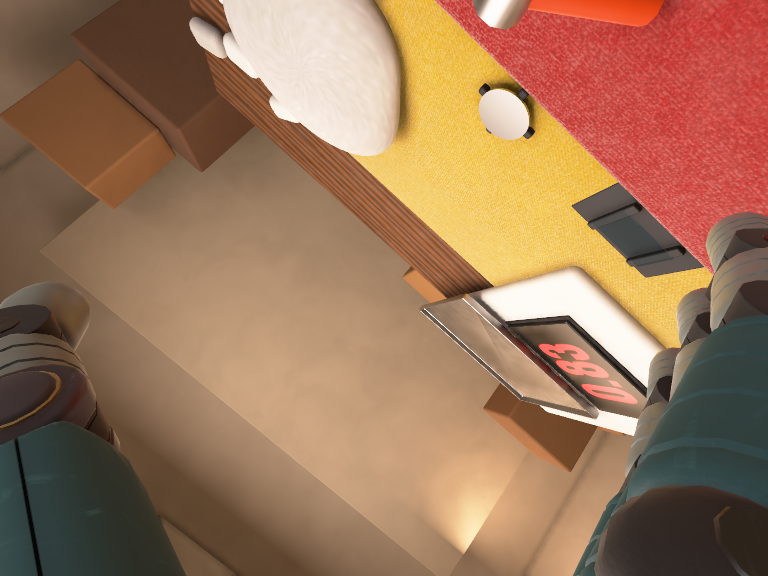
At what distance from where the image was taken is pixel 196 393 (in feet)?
8.412

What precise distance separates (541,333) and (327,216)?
1.791m

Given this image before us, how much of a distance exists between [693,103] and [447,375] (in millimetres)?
2356

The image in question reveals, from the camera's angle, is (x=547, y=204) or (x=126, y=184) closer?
(x=547, y=204)

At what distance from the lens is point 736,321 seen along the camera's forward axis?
0.094 m

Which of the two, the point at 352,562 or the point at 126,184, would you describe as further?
the point at 352,562

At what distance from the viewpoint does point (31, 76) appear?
222.2 cm

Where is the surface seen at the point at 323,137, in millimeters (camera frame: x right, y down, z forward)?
(-150, -372, 952)

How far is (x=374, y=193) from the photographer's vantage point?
1.373m

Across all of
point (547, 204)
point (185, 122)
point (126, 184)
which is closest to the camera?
point (547, 204)

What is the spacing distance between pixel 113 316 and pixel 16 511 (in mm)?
2965

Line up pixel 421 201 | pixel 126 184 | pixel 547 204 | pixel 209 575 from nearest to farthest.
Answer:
pixel 547 204 < pixel 421 201 < pixel 126 184 < pixel 209 575

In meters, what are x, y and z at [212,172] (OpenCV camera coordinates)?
(-1.108, -0.746, 2.488)

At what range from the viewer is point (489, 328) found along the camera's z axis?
1.431 metres

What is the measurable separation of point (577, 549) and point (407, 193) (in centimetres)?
293.2

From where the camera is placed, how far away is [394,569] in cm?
269.9

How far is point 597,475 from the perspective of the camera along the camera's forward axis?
3.006 m

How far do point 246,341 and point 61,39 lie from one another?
79.90 inches

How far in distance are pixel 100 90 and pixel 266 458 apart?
7.583ft

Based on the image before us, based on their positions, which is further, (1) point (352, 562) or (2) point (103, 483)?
(1) point (352, 562)

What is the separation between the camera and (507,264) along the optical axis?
1.104m

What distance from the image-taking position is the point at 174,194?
241.7 cm

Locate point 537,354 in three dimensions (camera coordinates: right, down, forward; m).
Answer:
(0.552, 0.239, 1.384)
